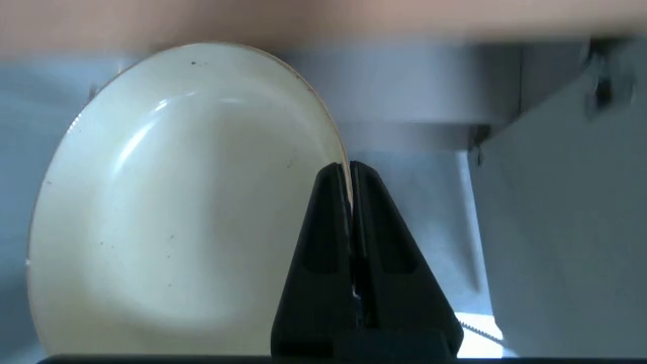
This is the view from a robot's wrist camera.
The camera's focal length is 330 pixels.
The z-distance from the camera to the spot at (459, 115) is 493 millimetres.
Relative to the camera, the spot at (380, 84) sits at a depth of 524 millimetres.
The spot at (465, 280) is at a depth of 835 millimetres.
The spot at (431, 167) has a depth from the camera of 814 millimetres.
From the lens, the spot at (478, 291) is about 827 millimetres away.
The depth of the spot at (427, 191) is 840 millimetres.
